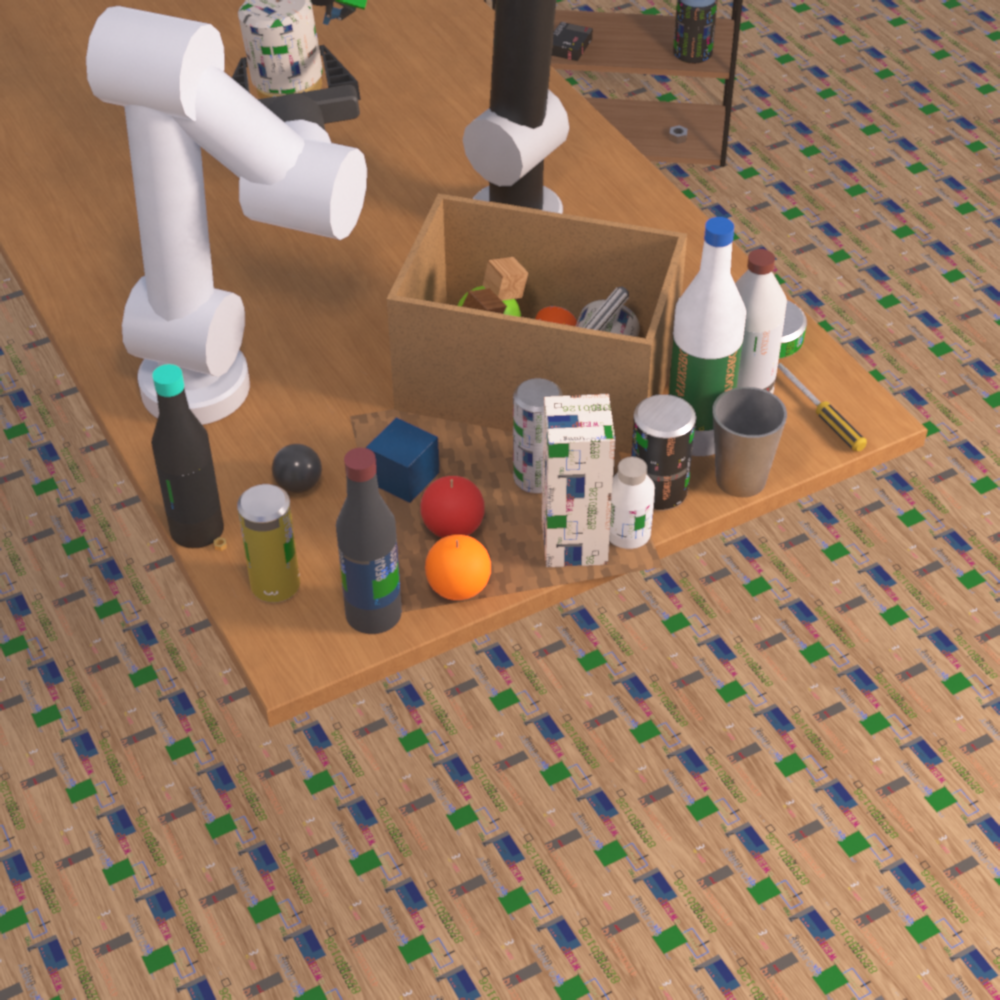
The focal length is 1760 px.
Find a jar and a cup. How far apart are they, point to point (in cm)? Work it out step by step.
Jar: pixel (281, 46), depth ≈ 205.9 cm
Cup: pixel (746, 438), depth ≈ 188.9 cm
Difference in the image plane ≈ 69.9 cm
Depth difference = 205.9 − 188.9 = 17.0 cm
Distance = √(difference in the image plane² + depth difference²) = √(69.9² + 17.0²) = 71.9 cm
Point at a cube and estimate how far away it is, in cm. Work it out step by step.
Location: (405, 459)
Opposite edges: (380, 434), (428, 482)
Apparent size = √((428 − 380)² + (482 − 434)²) = 68 px
Real size ≈ 7.8 cm
Distance from the camera = focal length × real size ÷ apparent size = 1760 × 7.8 ÷ 68 = 201.9 cm
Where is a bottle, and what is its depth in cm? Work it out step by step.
Location: (184, 465)
Opposite edges: (155, 461), (210, 450)
Apparent size = √((210 − 155)² + (461 − 450)²) = 56 px
Real size ≈ 5.8 cm
Distance from the camera = focal length × real size ÷ apparent size = 1760 × 5.8 ÷ 56 = 182.3 cm
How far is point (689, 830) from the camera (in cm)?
276.1
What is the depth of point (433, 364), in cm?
200.3
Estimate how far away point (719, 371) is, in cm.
192.5
